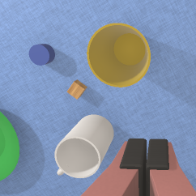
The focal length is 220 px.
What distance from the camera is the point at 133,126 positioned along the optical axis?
0.446 metres

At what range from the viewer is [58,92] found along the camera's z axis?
0.472 meters

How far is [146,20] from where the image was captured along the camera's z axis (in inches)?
14.77

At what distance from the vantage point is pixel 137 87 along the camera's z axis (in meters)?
0.418

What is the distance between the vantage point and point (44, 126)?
1.658ft
